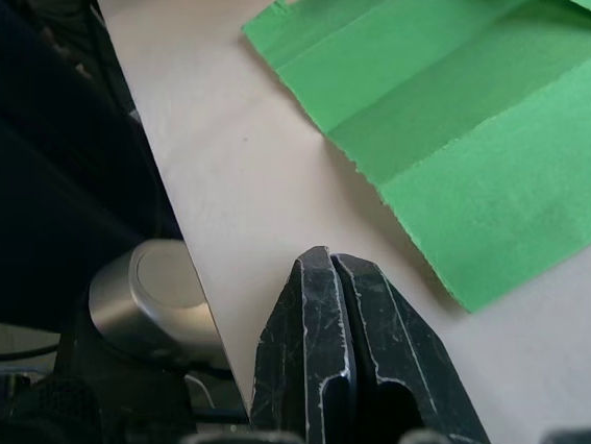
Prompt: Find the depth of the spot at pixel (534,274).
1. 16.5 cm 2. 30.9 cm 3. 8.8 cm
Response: 3

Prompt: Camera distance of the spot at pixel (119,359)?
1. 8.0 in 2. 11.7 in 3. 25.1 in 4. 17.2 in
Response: 2

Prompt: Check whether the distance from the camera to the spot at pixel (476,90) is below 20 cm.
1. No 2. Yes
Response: 2

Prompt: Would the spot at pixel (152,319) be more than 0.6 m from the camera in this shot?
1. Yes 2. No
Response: 2

